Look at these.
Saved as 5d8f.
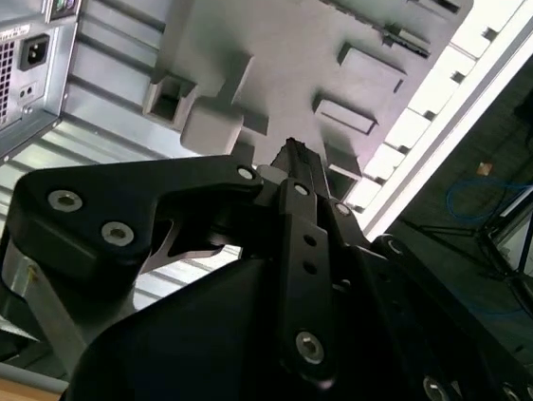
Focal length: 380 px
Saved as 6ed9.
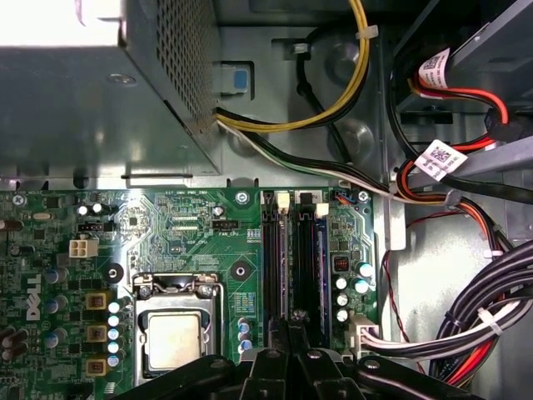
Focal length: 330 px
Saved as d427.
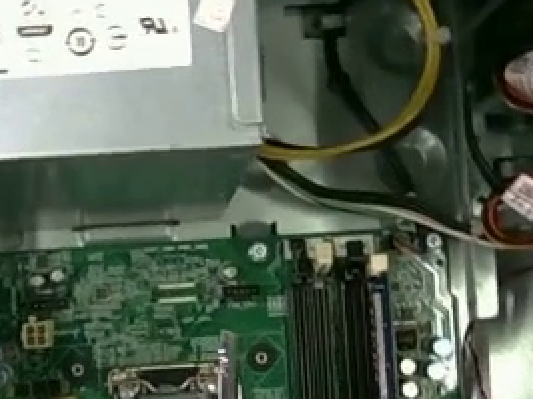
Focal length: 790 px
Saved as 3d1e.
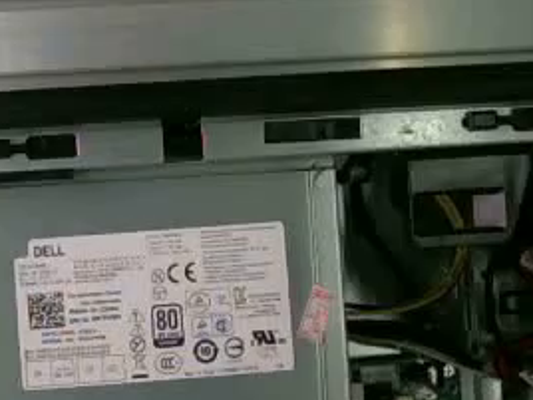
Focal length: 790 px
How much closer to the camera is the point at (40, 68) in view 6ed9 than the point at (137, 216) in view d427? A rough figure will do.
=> 24 cm.
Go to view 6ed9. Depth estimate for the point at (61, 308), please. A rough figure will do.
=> About 19 cm.
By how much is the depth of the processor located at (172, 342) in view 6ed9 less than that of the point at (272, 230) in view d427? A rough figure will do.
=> 15 cm.
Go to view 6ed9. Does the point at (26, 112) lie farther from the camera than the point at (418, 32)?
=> No.
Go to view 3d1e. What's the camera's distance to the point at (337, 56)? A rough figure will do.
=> About 40 cm.
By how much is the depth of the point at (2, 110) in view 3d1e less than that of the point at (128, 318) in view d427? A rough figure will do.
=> 11 cm.
